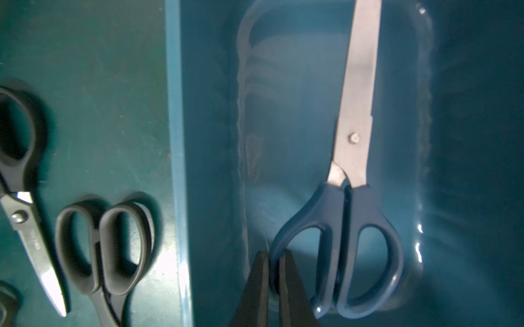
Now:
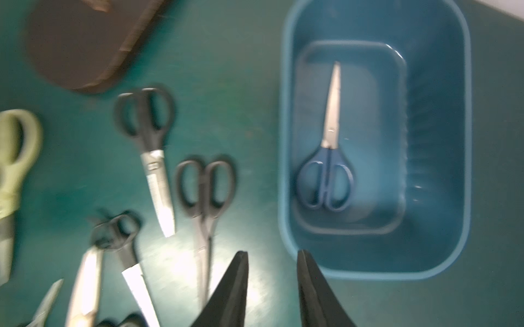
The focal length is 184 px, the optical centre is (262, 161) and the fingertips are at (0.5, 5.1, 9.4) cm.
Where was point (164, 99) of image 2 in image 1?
[23, 106]
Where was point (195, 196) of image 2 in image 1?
[92, 260]
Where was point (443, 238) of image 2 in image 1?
out of view
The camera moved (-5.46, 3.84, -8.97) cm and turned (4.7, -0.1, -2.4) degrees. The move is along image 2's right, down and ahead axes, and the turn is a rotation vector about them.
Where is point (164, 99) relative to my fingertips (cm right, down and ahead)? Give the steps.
Match in image 1: (23, 106)
Lens distortion: small
Without the rotation = (23, 106) rotated by (-4.7, 0.1, 2.4) degrees = (31, 113)
Disparity in x = 31 - 164 = -133 px
Pixels from centre = 31 - 262 = -231 px
Depth = (focal length · move right - pixels from centre · move ahead) / disparity = (184 · (-5.46) - (-231) · (-8.97)) / (-133) = (-1004.64 - 2072.07) / (-133) = -3076.71 / (-133) = 23.1 cm
Right of the camera ≈ -12.3 cm
Down from the camera ≈ -7.3 cm
From the fingertips = (right, down, depth) - fingertips = (-12.3, -7.3, 23.1) - (0.5, 5.1, 9.4) = (-12.8, -12.4, 13.7) cm
Between the fingers? no
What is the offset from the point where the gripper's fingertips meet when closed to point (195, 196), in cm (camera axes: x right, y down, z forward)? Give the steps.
Match in image 1: (92, 260)
Lens distortion: small
Without the rotation = (92, 260) rotated by (-4.7, 0.1, 2.4) degrees = (80, 272)
Disparity in x = 80 - 195 = -115 px
Pixels from centre = 80 - 262 = -182 px
Depth = (focal length · move right - pixels from centre · move ahead) / disparity = (184 · (-5.46) - (-182) · (-8.97)) / (-115) = (-1004.64 - 1632.54) / (-115) = -2637.18 / (-115) = 22.9 cm
Right of the camera ≈ -8.3 cm
Down from the camera ≈ 4.0 cm
From the fingertips = (right, down, depth) - fingertips = (-8.3, 4.0, 22.9) - (0.5, 5.1, 9.4) = (-8.8, -1.1, 13.5) cm
Between the fingers? no
